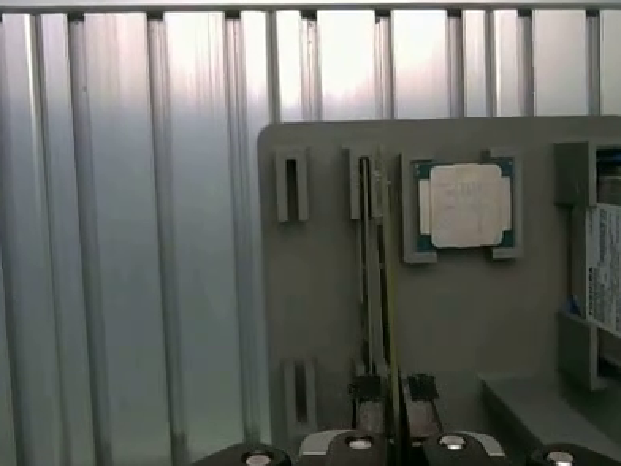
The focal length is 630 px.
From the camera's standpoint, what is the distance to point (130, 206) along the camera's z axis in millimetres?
332

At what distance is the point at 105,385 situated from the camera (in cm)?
34.0

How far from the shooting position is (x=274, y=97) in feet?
1.082

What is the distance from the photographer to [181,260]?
336 millimetres

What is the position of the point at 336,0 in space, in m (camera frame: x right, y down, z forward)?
(0.014, -0.123, 0.324)

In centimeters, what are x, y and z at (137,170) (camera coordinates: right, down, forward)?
(-9.0, -3.3, 33.1)

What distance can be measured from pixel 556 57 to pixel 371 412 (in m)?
0.274

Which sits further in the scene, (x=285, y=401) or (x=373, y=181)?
(x=285, y=401)

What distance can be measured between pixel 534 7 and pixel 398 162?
117mm

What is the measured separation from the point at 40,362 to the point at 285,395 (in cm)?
12.9

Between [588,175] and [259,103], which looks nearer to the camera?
[588,175]

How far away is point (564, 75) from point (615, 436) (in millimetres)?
206

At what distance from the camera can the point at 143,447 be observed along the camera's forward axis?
0.345 metres

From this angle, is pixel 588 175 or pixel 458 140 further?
pixel 458 140

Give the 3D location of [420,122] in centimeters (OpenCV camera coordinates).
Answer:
(5.8, -5.8, 32.4)

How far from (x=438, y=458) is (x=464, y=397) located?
0.809 feet

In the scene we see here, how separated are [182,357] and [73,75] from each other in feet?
0.517

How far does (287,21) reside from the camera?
326 mm

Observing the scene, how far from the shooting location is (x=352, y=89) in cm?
32.9

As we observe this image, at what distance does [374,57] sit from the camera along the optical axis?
0.329m

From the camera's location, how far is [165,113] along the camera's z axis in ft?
1.084
